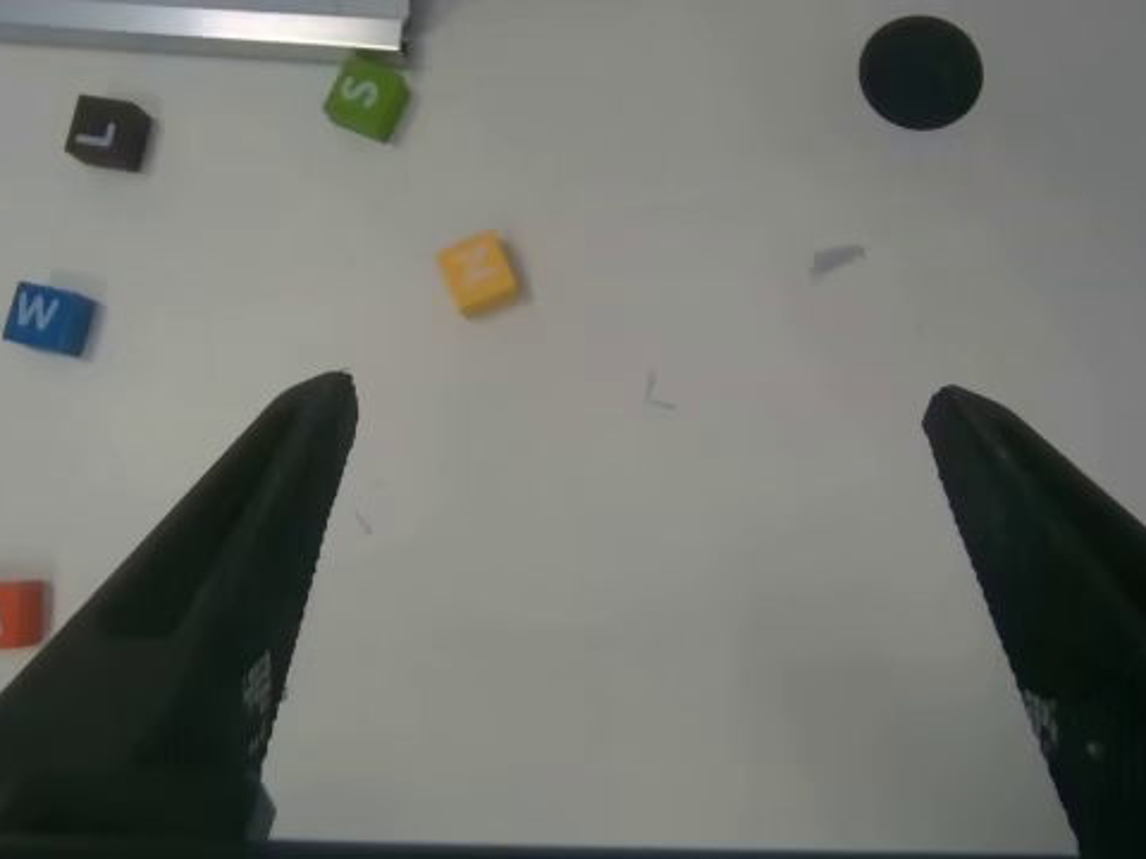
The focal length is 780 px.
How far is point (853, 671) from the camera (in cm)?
34.1
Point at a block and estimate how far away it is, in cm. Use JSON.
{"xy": [371, 94], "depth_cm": 36.2}
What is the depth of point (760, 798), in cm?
33.6
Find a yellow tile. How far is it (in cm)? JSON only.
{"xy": [476, 266], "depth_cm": 35.2}
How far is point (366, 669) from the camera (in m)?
0.349
